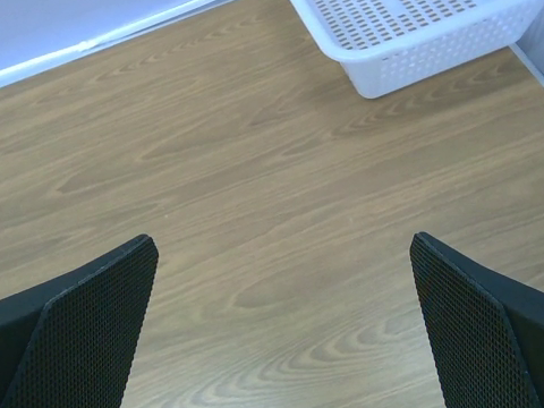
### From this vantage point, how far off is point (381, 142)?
About 46.3 centimetres.

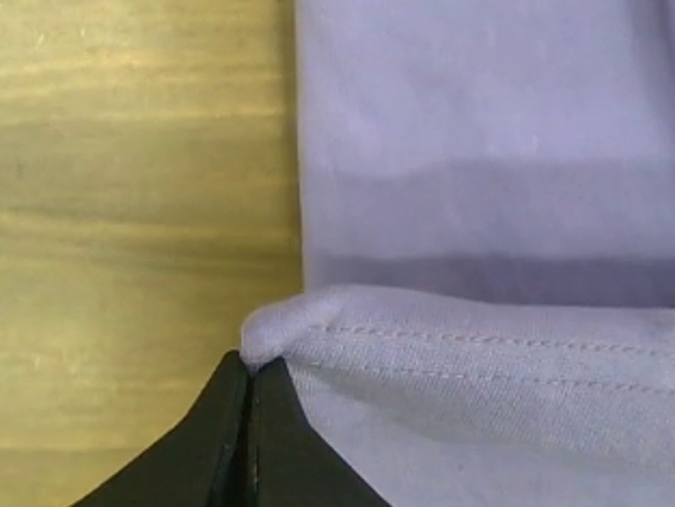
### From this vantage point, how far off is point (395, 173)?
About 18.3 centimetres.

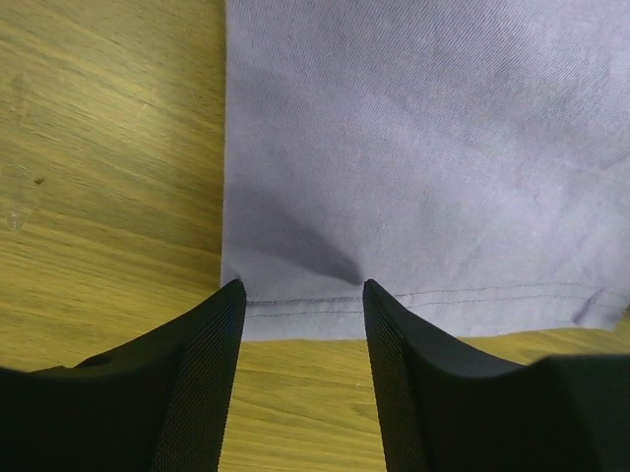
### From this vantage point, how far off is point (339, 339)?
About 17.9 centimetres.

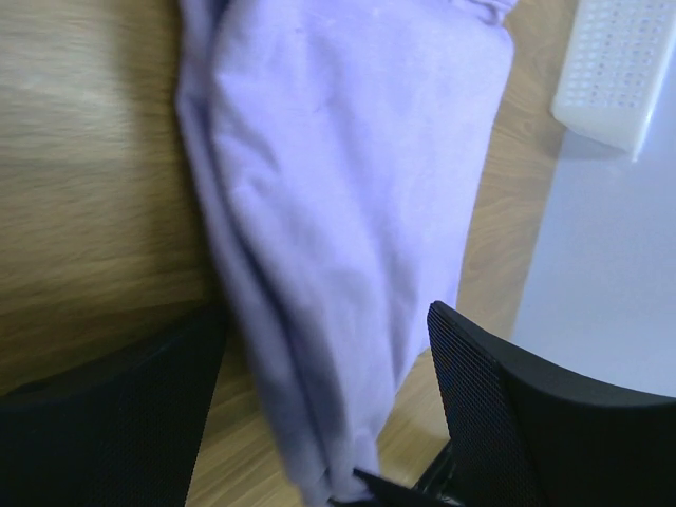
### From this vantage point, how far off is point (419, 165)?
About 21.2 centimetres.

